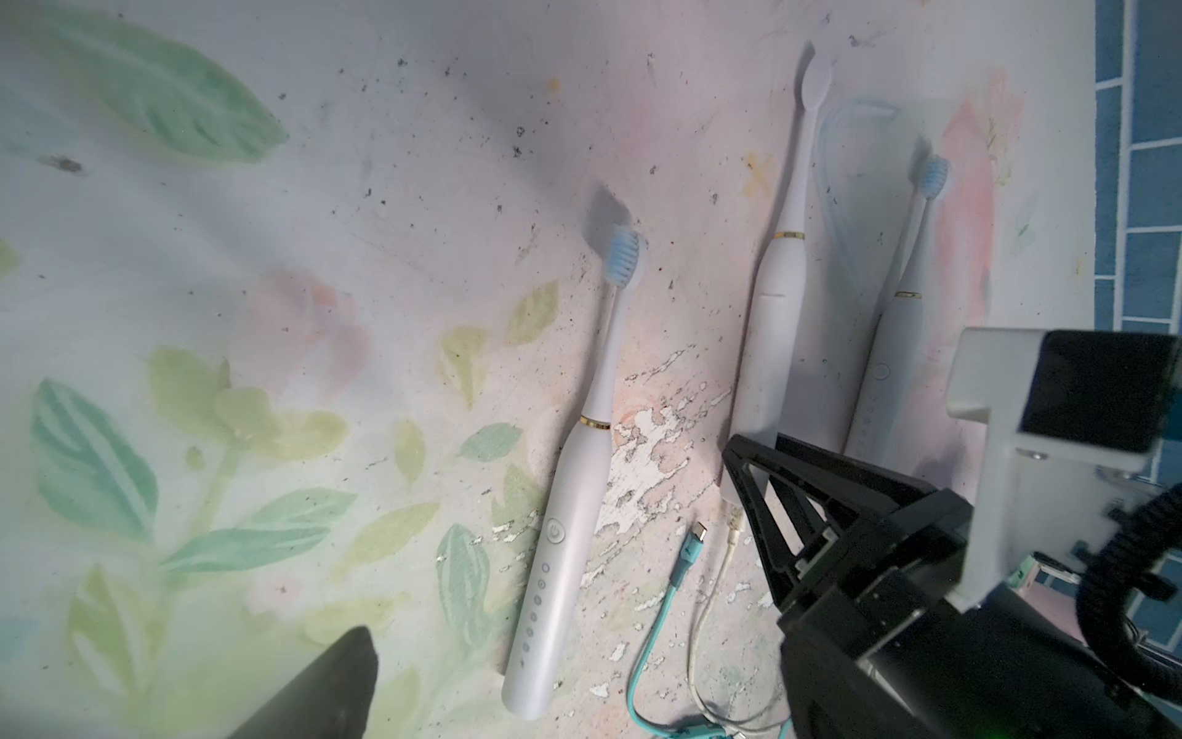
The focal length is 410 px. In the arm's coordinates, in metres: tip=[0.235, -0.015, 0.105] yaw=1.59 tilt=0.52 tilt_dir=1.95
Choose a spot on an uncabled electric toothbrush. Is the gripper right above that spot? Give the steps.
Uncabled electric toothbrush: pixel (585, 460)
Spot straight below the gripper: (472, 464)
Offset right in the picture ≈ 0.044 m
Offset up in the picture ≈ 0.000 m
Picture right, in the arm's axes = (cos(yaw), sin(yaw)) = (cos(1.59), sin(1.59)) = (-0.019, 1.000)
Picture up, in the arm's axes = (-sin(yaw), cos(yaw)) = (-1.000, -0.019)
Move = offset right × picture right + offset up × picture up = 0.044 × (-0.019, 1.000) + 0.000 × (-1.000, -0.019) = (-0.001, 0.044) m
Goal = tip + move = (0.235, -0.015) + (-0.001, 0.044) = (0.234, 0.029) m
Length of the move = √((-0.001)² + 0.044²) = 0.044 m
Lined up (within 0.02 m)? 0.044 ≥ 0.02, so no
